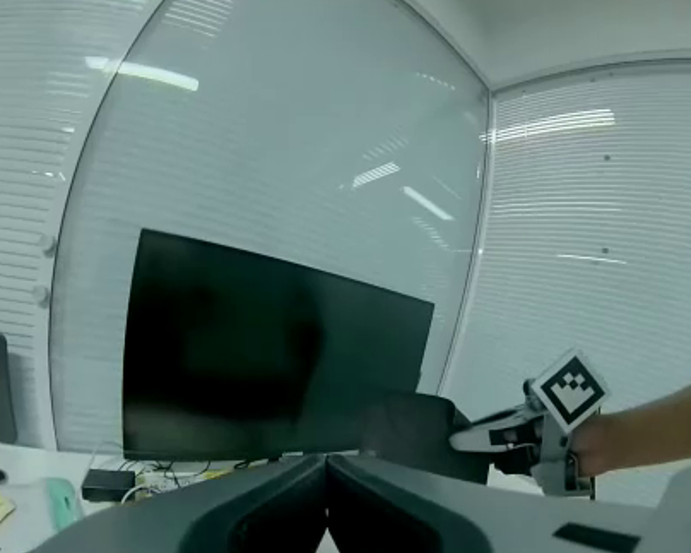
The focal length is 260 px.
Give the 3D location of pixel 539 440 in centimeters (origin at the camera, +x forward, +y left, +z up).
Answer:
(21.9, -22.7, -17.4)

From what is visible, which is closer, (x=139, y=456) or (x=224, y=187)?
(x=139, y=456)

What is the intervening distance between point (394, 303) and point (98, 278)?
593 mm

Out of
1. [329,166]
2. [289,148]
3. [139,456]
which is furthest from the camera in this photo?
[329,166]

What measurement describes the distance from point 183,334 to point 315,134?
552mm

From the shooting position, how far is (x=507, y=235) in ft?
3.163

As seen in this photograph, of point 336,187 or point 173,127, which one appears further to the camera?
point 336,187

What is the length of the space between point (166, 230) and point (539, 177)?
1227 millimetres

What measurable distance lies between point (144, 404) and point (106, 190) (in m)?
0.398

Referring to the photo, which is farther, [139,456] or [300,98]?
[300,98]

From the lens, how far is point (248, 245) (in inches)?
21.34

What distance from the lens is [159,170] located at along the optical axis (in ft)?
1.419

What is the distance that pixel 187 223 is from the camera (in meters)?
0.468

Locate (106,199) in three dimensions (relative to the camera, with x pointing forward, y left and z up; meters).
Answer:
(0.376, 0.437, 0.167)

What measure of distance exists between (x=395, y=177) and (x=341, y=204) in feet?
0.751

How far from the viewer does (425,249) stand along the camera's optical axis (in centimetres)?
87.4

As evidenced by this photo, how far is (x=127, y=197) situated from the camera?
399 mm

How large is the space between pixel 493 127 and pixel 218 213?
4.144ft

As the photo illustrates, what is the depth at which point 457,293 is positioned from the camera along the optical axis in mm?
1006

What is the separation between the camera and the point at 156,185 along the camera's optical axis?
1.411ft

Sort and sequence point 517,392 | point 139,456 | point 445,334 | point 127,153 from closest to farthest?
point 139,456, point 127,153, point 517,392, point 445,334

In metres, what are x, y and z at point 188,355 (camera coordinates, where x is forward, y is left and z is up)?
(0.333, 0.235, -0.111)

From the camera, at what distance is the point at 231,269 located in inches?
14.74
